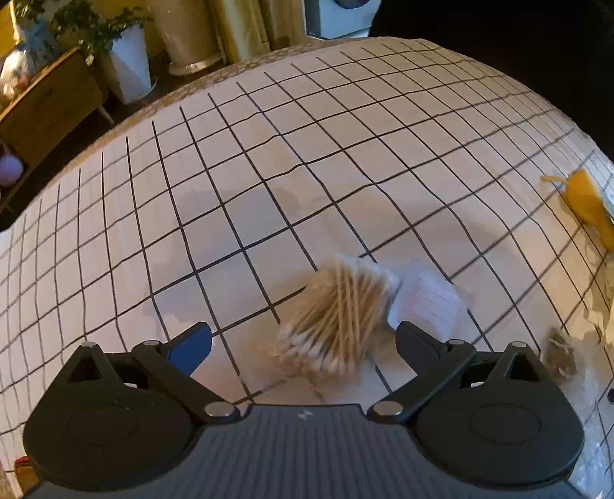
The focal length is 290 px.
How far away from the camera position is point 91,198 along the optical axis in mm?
247

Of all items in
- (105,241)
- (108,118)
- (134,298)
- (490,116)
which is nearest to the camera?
(134,298)

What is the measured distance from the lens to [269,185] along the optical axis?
22.9 centimetres

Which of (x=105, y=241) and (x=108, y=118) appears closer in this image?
(x=105, y=241)

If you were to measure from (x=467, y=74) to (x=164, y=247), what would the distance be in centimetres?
44.3

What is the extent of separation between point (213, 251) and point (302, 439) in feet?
0.58

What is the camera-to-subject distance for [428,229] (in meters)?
0.20

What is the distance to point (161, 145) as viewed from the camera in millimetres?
267

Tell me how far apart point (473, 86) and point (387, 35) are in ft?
0.98

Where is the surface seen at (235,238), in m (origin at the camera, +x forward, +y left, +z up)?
(0.210, 0.051, 0.013)

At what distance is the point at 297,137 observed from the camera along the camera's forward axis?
252 millimetres

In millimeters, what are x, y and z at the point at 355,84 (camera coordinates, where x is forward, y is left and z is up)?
(289, -59, 200)

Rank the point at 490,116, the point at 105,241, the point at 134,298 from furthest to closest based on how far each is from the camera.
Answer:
the point at 490,116 → the point at 105,241 → the point at 134,298

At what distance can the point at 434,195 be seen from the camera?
0.22 meters

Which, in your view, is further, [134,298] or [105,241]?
[105,241]

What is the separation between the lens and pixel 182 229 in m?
0.22

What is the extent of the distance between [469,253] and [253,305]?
0.16 meters

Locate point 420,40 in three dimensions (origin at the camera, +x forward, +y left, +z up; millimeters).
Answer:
(354, -195, 364)

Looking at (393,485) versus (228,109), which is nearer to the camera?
(393,485)

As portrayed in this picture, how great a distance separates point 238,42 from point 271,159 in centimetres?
125.4

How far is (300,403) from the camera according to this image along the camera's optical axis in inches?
6.24

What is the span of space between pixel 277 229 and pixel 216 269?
0.174 ft

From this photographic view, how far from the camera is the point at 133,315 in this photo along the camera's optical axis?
18.9cm
